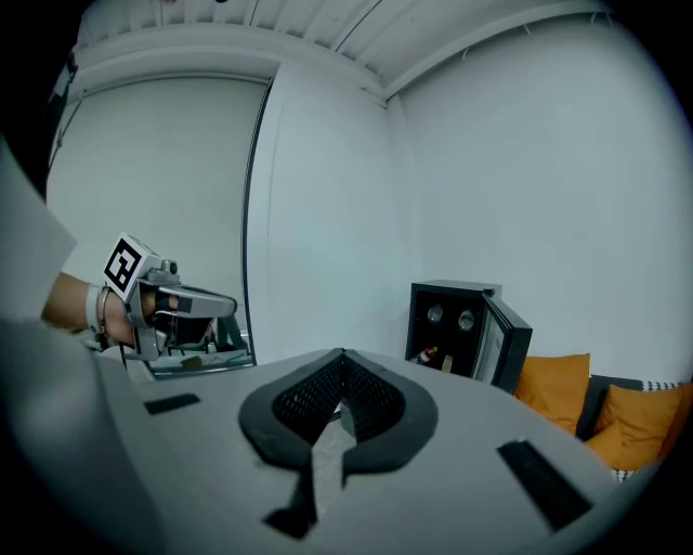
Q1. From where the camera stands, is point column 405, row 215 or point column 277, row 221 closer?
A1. Closer: point column 277, row 221

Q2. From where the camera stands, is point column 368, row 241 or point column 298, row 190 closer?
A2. Closer: point column 298, row 190

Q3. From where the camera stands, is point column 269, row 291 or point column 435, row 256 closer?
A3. Closer: point column 269, row 291

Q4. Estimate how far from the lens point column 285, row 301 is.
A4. The depth is 31.2 in.

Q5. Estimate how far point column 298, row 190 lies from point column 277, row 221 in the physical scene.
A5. About 8.2 in, straight-line.

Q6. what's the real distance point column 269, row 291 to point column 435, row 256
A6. I'd say 40.3 in.

